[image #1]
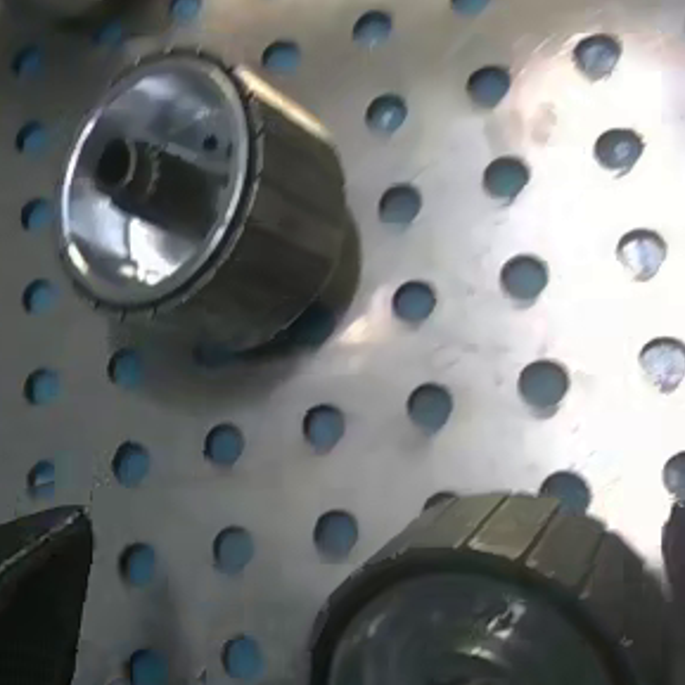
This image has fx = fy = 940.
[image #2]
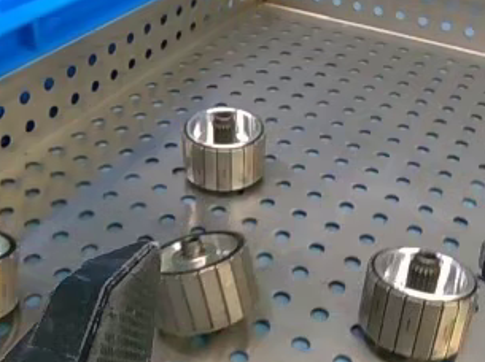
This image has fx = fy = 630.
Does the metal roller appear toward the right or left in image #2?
Right
